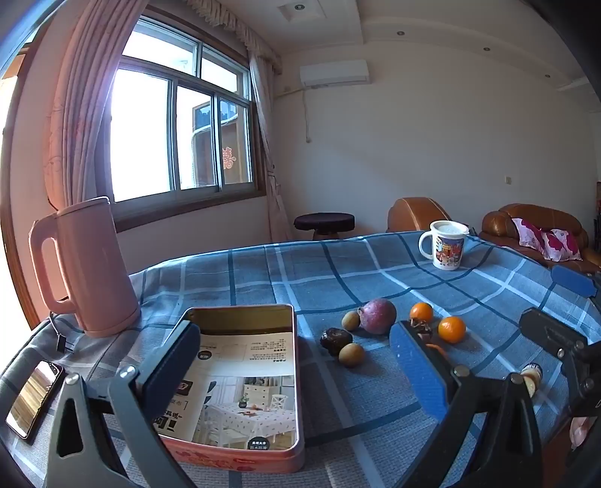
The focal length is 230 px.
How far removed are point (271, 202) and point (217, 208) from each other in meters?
0.873

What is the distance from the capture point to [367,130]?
7.137 feet

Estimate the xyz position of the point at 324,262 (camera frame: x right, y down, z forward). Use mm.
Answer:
(64, 13, 481)

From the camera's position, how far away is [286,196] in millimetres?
2695

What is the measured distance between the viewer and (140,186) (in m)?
1.105

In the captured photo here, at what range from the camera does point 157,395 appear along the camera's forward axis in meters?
0.062

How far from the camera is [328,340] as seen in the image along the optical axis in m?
0.253

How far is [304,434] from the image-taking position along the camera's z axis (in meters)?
0.155

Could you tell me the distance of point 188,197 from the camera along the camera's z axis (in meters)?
1.465

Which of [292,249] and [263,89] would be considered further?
[263,89]

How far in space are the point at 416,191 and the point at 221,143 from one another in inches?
81.88

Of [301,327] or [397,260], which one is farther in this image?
[397,260]

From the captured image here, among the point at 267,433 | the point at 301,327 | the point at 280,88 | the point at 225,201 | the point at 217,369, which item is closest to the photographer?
the point at 267,433

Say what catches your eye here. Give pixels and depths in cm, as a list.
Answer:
- open metal tin [244,375]: 22.9 cm

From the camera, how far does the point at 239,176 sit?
2205 mm

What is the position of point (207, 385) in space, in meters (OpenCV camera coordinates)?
(-0.095, 0.141, 0.211)

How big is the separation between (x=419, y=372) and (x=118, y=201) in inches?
52.81

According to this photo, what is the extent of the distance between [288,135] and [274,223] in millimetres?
1083
